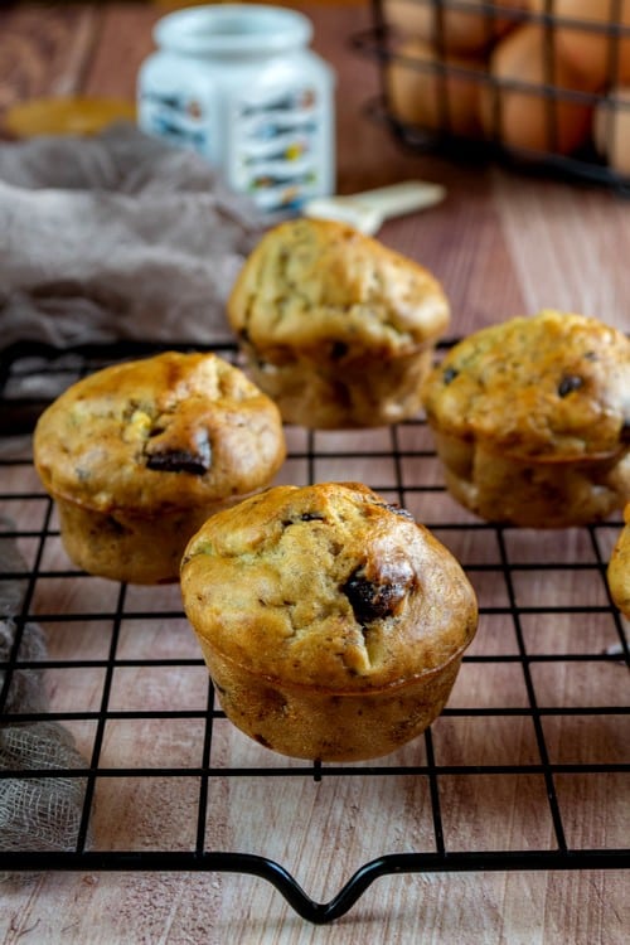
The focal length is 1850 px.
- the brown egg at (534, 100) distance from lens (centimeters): 76.6
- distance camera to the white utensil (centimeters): 77.9
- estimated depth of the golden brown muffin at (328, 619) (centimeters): 50.2
